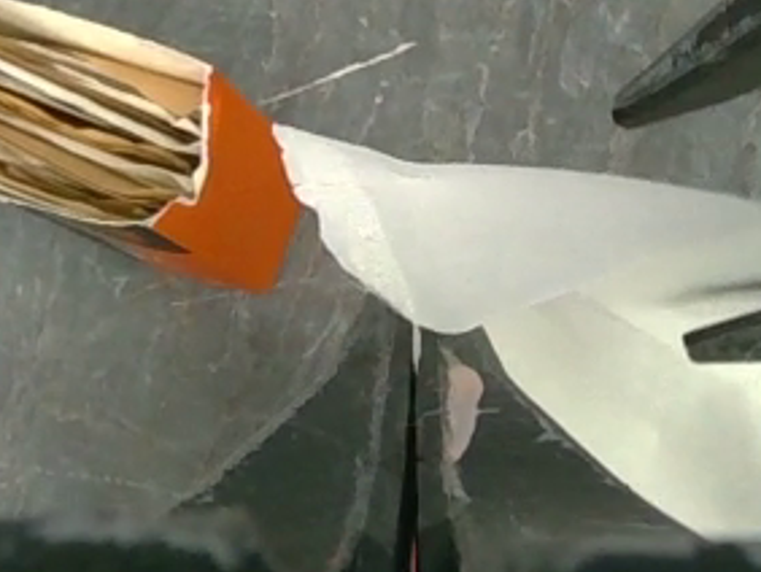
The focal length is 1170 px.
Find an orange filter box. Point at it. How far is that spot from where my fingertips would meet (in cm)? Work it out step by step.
Where the fingertips would meet: pixel (416, 309), depth ≈ 14.9 cm
Orange filter box: pixel (52, 120), depth ≈ 36.6 cm
Forward = object depth − fingertip depth = 36.6 − 14.9 = 21.7 cm
Right of the fingertips ≈ -11.7 cm
Down from the fingertips ≈ -3.2 cm
Total distance = √(forward² + right² + down²) = √(21.7² + (-11.7)² + (-3.2)²) = 24.9 cm
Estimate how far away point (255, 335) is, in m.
0.459
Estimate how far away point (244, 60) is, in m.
0.490
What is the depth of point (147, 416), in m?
0.457
